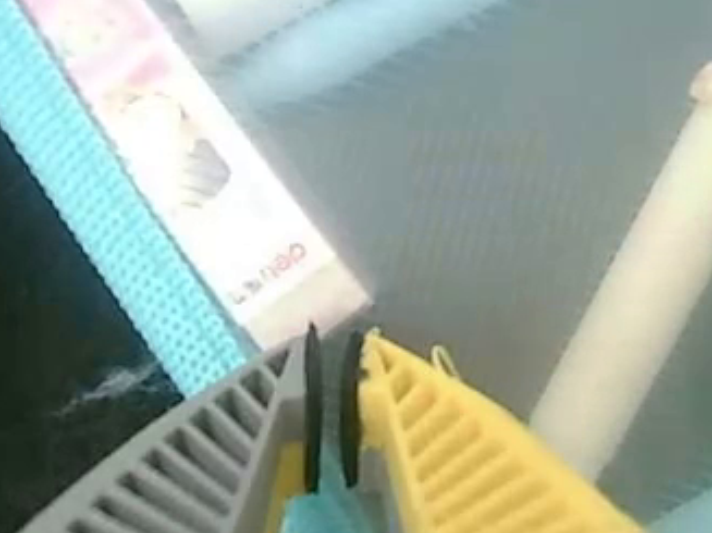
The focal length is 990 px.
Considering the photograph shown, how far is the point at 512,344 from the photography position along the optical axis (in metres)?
0.152

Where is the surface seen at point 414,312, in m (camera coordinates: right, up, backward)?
(0.009, -0.007, -0.153)

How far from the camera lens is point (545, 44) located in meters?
0.157

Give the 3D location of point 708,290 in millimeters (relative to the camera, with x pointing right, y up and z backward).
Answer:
(54, -4, -149)

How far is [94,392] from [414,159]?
67 millimetres

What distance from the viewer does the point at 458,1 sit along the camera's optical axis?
0.157m

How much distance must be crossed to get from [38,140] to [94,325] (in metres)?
0.037

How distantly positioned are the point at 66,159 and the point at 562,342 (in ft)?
0.260

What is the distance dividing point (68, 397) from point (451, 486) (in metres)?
0.091

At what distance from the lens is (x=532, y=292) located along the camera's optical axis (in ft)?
0.497

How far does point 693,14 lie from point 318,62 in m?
0.061

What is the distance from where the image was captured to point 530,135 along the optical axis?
158mm

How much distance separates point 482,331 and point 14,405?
0.081m

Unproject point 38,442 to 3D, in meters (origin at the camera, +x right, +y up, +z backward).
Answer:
(-0.053, -0.030, -0.173)

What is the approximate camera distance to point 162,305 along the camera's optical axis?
0.142m

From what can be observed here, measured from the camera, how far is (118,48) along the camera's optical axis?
0.496ft

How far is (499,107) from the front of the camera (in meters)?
0.158

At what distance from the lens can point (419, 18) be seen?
0.517 feet
